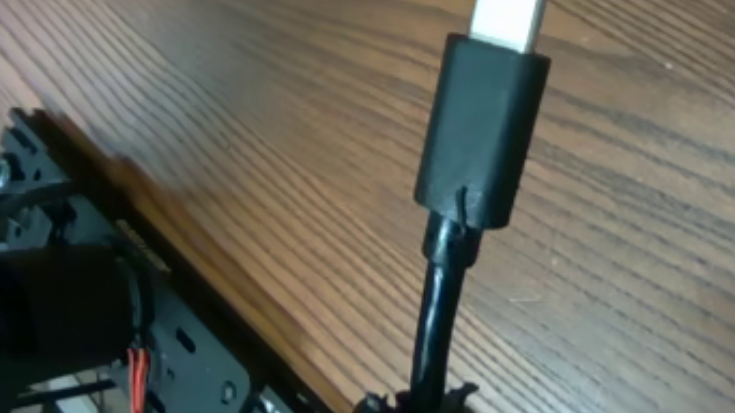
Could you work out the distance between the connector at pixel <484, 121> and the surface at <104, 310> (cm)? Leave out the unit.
29.3
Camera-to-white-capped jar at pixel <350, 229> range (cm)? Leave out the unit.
Not in view.
